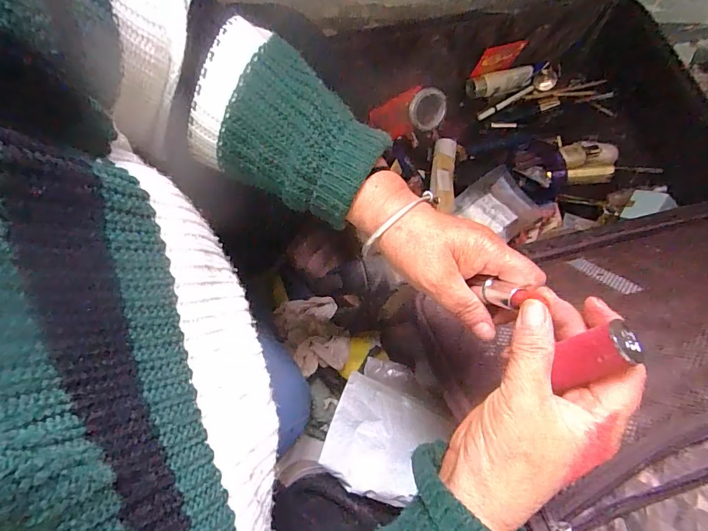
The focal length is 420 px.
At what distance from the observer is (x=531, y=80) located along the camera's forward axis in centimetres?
72.8

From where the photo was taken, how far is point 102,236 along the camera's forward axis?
19.5cm

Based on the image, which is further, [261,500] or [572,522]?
[572,522]

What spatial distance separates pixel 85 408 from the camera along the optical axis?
0.168 m

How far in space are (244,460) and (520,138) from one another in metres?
0.670

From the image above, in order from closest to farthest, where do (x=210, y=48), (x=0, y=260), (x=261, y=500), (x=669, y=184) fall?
1. (x=0, y=260)
2. (x=261, y=500)
3. (x=210, y=48)
4. (x=669, y=184)

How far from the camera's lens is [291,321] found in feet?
2.035

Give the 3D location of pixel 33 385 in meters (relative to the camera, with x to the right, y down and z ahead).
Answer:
(-0.116, 0.044, 0.154)

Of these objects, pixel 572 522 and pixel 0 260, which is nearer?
pixel 0 260

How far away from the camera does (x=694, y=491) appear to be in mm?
294

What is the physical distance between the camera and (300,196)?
299 millimetres

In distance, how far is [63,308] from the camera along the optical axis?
0.172m

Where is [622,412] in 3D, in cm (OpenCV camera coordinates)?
(13.3, 7.3, 20.9)

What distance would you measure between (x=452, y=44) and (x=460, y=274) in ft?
1.768

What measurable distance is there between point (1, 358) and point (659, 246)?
0.567 m

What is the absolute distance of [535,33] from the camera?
654mm

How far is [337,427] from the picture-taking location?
519 mm

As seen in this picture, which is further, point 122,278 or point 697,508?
point 697,508

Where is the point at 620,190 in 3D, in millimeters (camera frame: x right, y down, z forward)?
(435, -122, 690)

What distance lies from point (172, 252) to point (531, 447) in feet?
0.689

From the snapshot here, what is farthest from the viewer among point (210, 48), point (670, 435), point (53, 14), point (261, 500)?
point (670, 435)

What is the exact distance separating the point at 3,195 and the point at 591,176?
2.490ft

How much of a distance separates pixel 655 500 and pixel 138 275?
0.363 m
